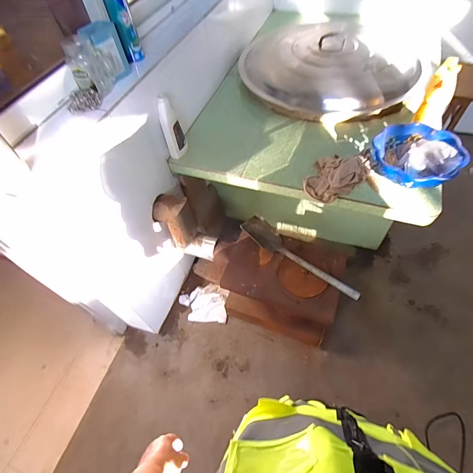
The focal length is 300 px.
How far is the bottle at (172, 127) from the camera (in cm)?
97.8
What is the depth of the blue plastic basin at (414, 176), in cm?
91.7
